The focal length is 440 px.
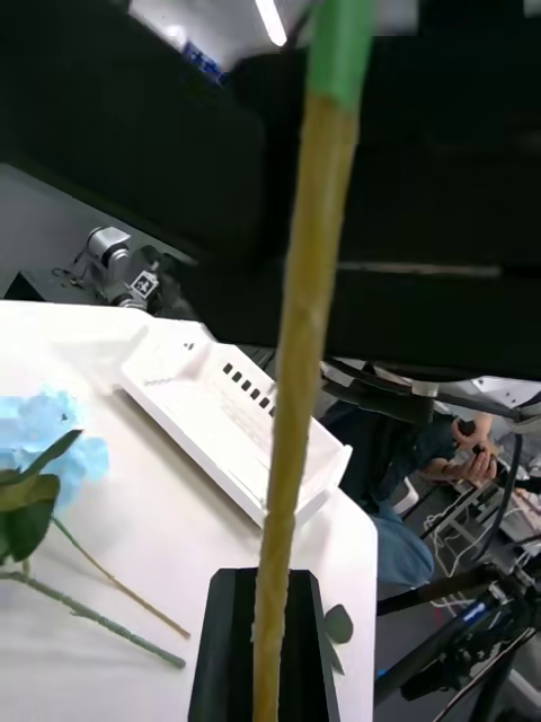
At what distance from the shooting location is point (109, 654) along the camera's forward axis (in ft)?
1.14

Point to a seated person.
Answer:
(404, 551)

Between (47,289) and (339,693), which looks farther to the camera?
(47,289)

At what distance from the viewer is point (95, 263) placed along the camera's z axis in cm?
202.2

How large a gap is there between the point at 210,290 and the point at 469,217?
5.3cm

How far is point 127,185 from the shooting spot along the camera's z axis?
6.7 cm

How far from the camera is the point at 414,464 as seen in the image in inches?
56.84

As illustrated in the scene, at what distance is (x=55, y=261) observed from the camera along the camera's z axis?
2.96 metres

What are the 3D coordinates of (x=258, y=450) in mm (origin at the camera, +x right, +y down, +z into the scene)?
(-17, 165, 817)

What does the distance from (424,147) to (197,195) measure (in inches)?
1.46

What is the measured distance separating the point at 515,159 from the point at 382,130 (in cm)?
2.1

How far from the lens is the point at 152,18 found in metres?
5.57

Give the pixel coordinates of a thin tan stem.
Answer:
(295, 373)

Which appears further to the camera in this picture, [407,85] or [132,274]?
[132,274]

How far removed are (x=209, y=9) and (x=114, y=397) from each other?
257.64 inches

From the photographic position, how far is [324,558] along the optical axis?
2.240 feet

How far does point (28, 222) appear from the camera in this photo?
125.28 inches

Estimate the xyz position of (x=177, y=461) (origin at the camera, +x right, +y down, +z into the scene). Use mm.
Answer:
(-128, 143, 627)

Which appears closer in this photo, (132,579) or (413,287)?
(413,287)
